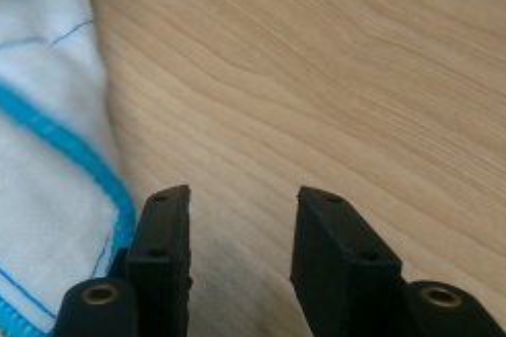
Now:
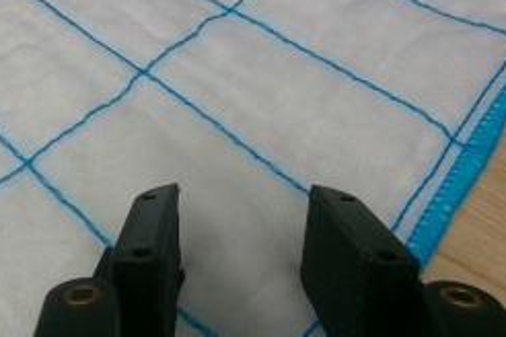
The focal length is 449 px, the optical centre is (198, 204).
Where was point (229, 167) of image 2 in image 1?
[364, 188]
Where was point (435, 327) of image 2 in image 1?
on the gripper
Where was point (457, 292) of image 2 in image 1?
on the gripper
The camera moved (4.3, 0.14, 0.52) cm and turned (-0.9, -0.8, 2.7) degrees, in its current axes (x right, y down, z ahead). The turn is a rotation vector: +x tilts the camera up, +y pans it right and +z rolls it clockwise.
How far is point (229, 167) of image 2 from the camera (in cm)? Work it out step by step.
Same point in image 1: (364, 188)
Lens distortion: small
With the camera's turn undone = (364, 188) rotated by (0.9, 0.8, -2.7) degrees = (370, 173)
Shift in x = 370 - 229 = 141 px
Pixels from centre = 370 - 198 = 172 px
Depth = (focal length * move right - pixels from centre * move ahead) / shift = (449 * 4.3 - 172 * 0.52) / 141 = (1930.7 - 89.44) / 141 = 1841.26 / 141 = 13.1 cm
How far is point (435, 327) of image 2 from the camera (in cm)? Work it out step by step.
Same point in image 1: it moves with the camera, so can't triangulate
Depth ~ 6.1 cm
